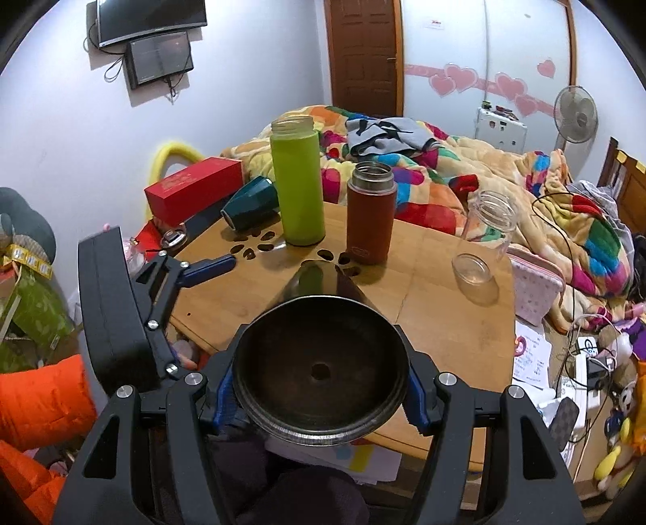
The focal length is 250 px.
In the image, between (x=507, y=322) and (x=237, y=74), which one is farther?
(x=237, y=74)

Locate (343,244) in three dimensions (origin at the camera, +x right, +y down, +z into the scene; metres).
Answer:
(0.040, -0.036, 0.375)

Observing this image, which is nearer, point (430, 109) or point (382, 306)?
point (382, 306)

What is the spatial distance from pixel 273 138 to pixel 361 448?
45.8 centimetres

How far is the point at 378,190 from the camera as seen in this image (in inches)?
10.39

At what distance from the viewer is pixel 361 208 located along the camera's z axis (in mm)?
283

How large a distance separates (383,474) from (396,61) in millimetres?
2442

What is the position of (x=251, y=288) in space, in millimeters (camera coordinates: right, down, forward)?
(-86, 26, 322)

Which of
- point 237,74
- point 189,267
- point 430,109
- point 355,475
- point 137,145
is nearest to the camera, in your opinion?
point 189,267

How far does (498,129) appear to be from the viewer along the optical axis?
1.144m

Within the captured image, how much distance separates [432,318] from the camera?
0.270 meters

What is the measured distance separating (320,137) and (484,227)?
937 millimetres

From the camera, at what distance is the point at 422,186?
57.0 centimetres

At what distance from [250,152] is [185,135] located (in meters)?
0.932

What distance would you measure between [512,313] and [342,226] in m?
0.301

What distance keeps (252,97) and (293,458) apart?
85.33 inches

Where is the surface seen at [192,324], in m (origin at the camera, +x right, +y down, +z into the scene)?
(-0.158, 0.072, 0.283)

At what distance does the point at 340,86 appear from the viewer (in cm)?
236.1

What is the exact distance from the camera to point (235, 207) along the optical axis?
1.253 ft

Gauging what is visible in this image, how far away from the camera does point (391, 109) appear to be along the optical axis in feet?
7.526

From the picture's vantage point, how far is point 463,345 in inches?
9.44

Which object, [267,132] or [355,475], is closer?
[355,475]

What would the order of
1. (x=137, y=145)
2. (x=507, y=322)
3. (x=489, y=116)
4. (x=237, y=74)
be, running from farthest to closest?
(x=237, y=74), (x=489, y=116), (x=137, y=145), (x=507, y=322)
